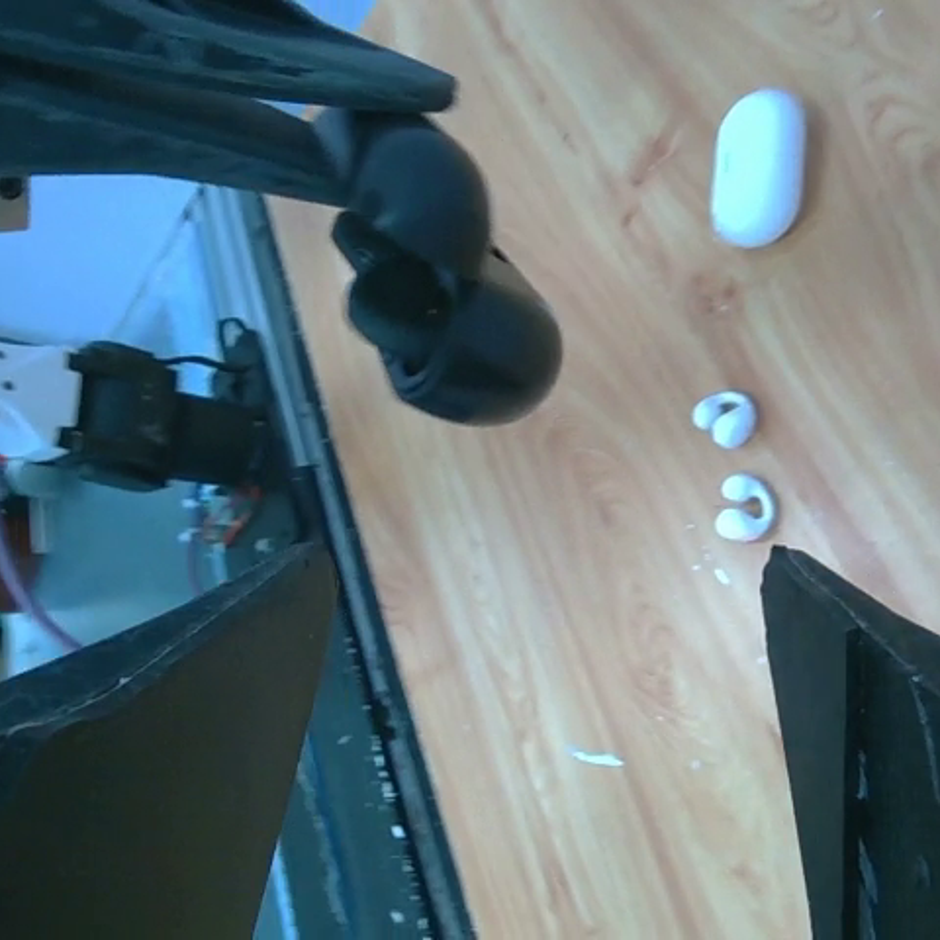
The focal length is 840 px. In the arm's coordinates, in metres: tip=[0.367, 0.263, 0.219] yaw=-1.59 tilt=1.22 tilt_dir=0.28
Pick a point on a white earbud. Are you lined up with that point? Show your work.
White earbud: at (743, 527)
Going straight down, the gripper lands at: (918, 617)
Offset right in the picture ~ -0.064 m
Offset up in the picture ~ 0.038 m
Picture right, in the arm's axes = (cos(yaw), sin(yaw)) = (cos(-1.59), sin(-1.59)) = (-0.019, -1.000)
Picture up, in the arm's axes = (-sin(yaw), cos(yaw)) = (1.000, -0.019)
Move = offset right * picture right + offset up * picture up = -0.064 * (-0.019, -1.000) + 0.038 * (1.000, -0.019) = (0.039, 0.063) m
New position = tip + move = (0.367, 0.263) + (0.039, 0.063) = (0.406, 0.326) m
Distance to move = sqrt(0.039**2 + 0.063**2) = 0.074 m
Lined up (within 0.02 m)? 0.074 >= 0.02, so no
